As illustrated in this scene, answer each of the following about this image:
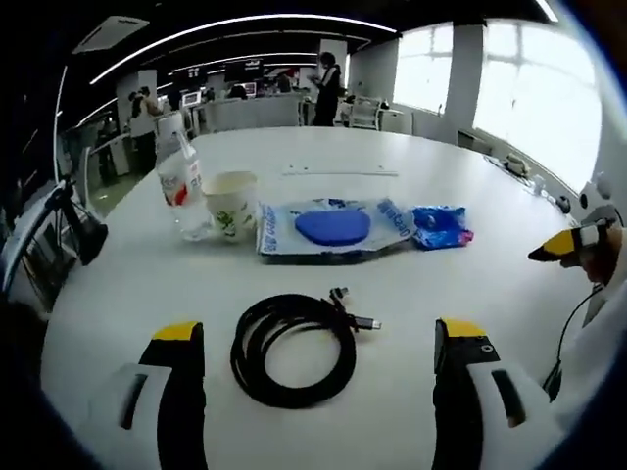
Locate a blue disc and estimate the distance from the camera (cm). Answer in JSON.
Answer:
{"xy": [328, 226], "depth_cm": 28.2}

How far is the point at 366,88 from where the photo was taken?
4276 millimetres

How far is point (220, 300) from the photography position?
19.5 centimetres

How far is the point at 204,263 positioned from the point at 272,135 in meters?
0.663

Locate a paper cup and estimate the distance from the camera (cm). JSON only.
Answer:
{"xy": [230, 204], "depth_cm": 21.9}

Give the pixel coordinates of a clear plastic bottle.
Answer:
(178, 181)

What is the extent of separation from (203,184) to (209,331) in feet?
0.565

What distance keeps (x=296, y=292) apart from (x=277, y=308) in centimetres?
3.4

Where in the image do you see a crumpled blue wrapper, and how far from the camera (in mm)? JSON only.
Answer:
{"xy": [441, 225], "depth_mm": 303}

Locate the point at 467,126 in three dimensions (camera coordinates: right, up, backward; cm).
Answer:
(195.1, 139.9, -194.0)

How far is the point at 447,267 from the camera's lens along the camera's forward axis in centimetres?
24.6

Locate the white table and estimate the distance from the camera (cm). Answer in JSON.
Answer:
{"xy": [411, 295], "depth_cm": 21.3}

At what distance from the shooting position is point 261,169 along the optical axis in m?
0.458

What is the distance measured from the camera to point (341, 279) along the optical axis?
0.748 feet

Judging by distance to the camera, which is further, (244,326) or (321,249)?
(321,249)

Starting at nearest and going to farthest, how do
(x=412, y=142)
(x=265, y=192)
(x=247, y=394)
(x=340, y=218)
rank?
(x=247, y=394), (x=340, y=218), (x=265, y=192), (x=412, y=142)

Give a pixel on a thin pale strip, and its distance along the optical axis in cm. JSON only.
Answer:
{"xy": [338, 171], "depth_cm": 46.5}

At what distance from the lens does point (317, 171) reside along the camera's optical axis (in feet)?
1.505

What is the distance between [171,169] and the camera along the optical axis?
0.620ft

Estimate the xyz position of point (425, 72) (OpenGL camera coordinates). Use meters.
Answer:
(1.813, 2.739, -2.395)

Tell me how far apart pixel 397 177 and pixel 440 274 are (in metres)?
0.302

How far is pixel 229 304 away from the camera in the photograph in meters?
0.192

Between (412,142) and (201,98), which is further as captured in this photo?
(201,98)
